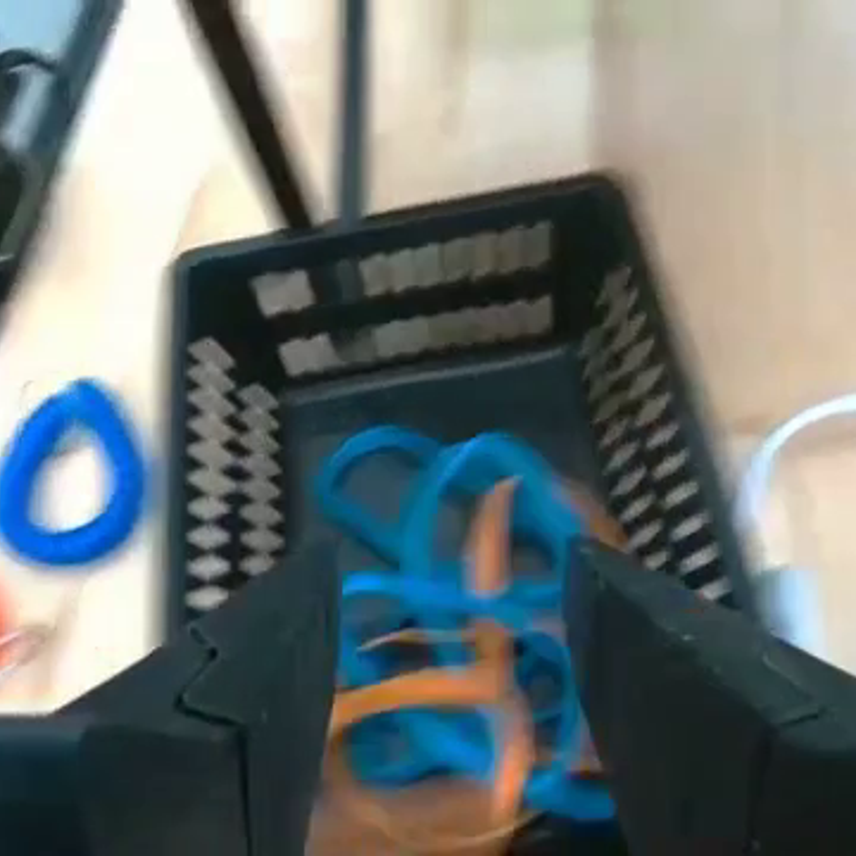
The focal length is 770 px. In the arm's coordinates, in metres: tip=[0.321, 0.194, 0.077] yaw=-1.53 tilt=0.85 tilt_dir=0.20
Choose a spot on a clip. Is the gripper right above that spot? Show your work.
Clip: at (476, 552)
Spot straight below the gripper: (493, 654)
Offset right in the image ≈ -0.002 m
Offset up in the image ≈ 0.023 m
Image right, in the arm's axes = (cos(yaw), sin(yaw)) = (cos(-1.53), sin(-1.53)) = (0.041, -0.999)
Image up, in the arm's axes = (-sin(yaw), cos(yaw)) = (0.999, 0.041)
Move = offset right × image right + offset up × image up = -0.002 × (0.041, -0.999) + 0.023 × (0.999, 0.041) = (0.023, 0.003) m
Target = tip + move = (0.321, 0.194) + (0.023, 0.003) = (0.344, 0.197) m
Distance to move = √(0.023² + 0.003²) = 0.023 m
Lined up (within 0.02 m)? 0.023 ≥ 0.02, so no
